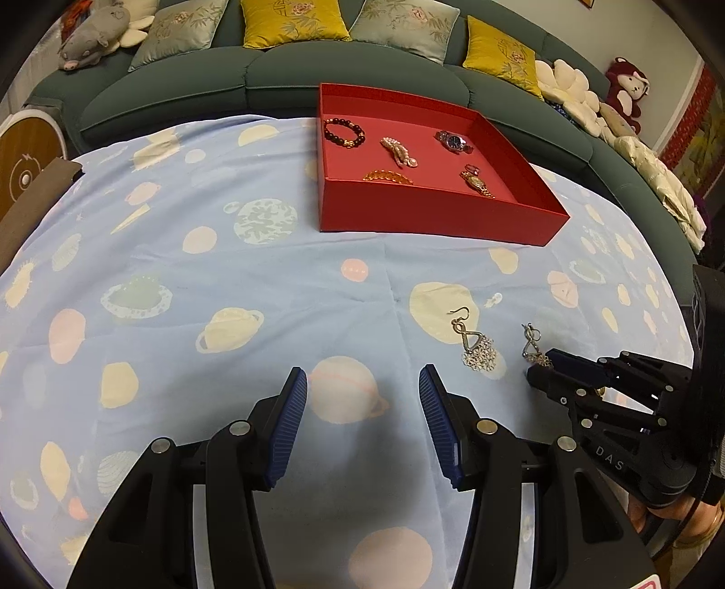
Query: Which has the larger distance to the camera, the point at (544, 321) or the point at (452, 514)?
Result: point at (544, 321)
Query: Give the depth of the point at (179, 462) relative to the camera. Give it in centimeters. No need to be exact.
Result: 6
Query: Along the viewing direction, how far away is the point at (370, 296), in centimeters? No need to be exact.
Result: 19
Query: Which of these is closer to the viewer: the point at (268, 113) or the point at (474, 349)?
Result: point at (474, 349)
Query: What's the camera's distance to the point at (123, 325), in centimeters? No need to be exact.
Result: 14
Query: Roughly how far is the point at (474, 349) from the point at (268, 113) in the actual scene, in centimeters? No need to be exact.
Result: 90
